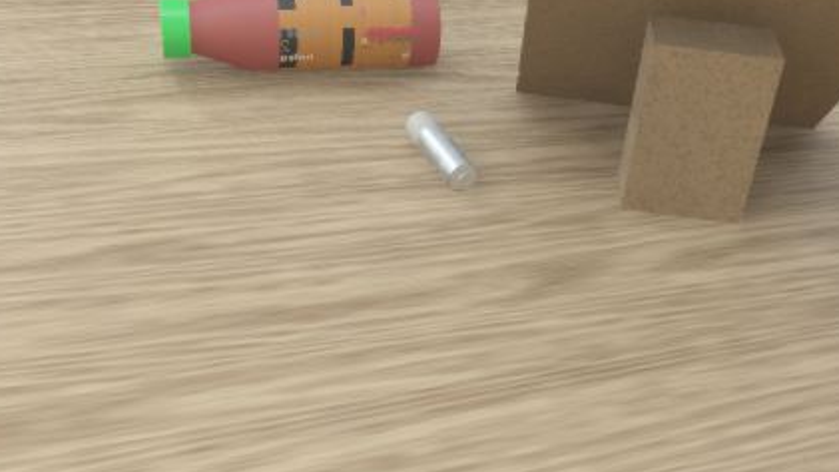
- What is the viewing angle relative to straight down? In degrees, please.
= 56
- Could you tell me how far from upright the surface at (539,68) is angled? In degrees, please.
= 42
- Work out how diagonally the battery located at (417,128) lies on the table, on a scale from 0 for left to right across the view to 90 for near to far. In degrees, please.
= 67
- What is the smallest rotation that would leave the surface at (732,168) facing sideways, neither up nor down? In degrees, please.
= 0
